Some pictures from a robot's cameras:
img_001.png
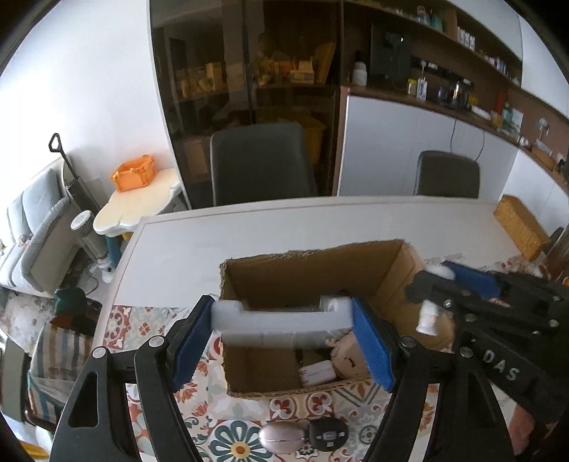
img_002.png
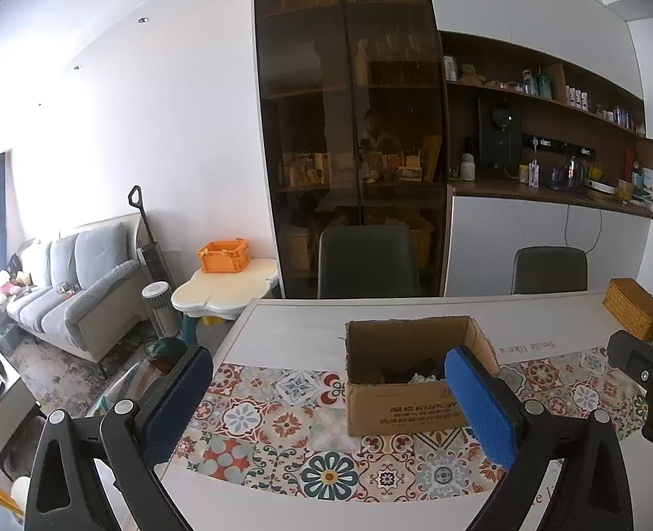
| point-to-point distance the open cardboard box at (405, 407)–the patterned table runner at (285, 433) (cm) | 21.9 |
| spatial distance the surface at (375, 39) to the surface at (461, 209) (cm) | 86.5 |
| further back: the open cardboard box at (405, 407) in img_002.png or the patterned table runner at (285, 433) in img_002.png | patterned table runner |
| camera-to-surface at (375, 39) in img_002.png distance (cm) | 95.0 |
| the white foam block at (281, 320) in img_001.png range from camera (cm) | 11.0 |
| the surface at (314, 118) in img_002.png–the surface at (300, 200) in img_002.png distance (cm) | 41.2 |
